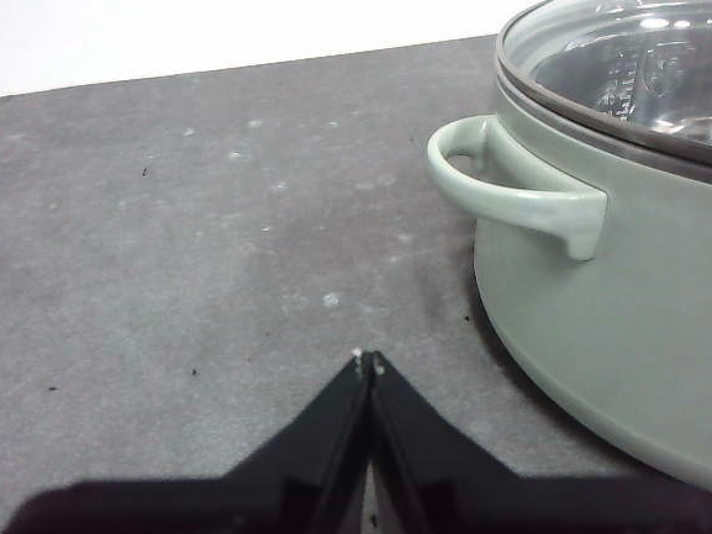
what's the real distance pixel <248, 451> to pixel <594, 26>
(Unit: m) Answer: 0.27 m
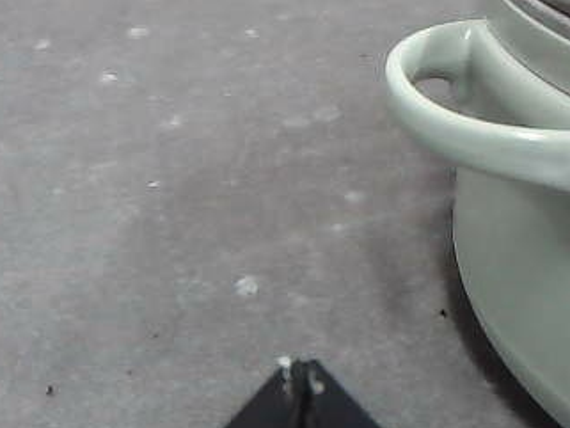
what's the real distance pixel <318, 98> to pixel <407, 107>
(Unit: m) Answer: 0.26 m
